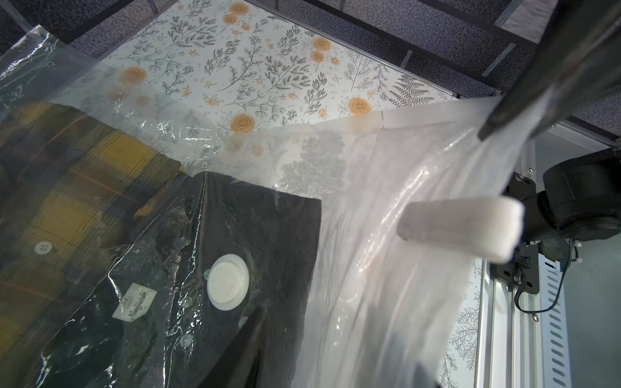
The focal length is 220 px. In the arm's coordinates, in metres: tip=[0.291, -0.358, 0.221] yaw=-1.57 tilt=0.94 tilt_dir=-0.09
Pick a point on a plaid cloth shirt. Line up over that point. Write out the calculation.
Plaid cloth shirt: pixel (82, 177)
Spot straight below the gripper: (294, 312)
Error right in the picture ≈ -0.241 m
Error up in the picture ≈ 0.125 m
Picture right, in the arm's axes = (cos(yaw), sin(yaw)) = (cos(-1.57), sin(-1.57)) = (0.001, -1.000)
Picture up, in the arm's axes = (-sin(yaw), cos(yaw)) = (1.000, 0.001)
Move = error right · picture right + error up · picture up = -0.241 · (0.001, -1.000) + 0.125 · (1.000, 0.001) = (0.125, 0.241) m
Target = tip + move = (0.291, -0.358) + (0.125, 0.241) = (0.416, -0.117) m
Length of the move = √(0.125² + 0.241²) = 0.271 m
Already lined up (within 0.02 m)? 0.271 ≥ 0.02, so no
